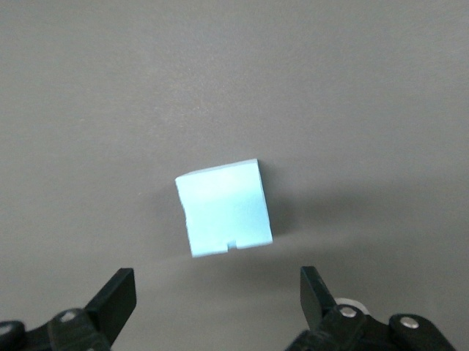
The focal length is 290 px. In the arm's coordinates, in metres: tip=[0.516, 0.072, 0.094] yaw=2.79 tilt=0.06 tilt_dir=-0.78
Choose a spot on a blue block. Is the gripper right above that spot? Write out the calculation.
Blue block: pixel (222, 197)
Spot straight below the gripper: (231, 239)
Error right in the image ≈ 0.000 m
Error up in the image ≈ 0.047 m
Image right, in the arm's axes = (cos(yaw), sin(yaw)) = (cos(2.79), sin(2.79)) = (-0.939, 0.344)
Image up, in the arm's axes = (-sin(yaw), cos(yaw)) = (-0.344, -0.939)
Move = error right · image right + error up · image up = 0.000 · (-0.939, 0.344) + 0.047 · (-0.344, -0.939) = (-0.016, -0.044) m
New position = tip + move = (0.516, 0.072) + (-0.016, -0.044) = (0.500, 0.028) m
Length of the move = √((-0.016)² + (-0.044)²) = 0.047 m
Lined up (within 0.02 m)? 0.047 ≥ 0.02, so no
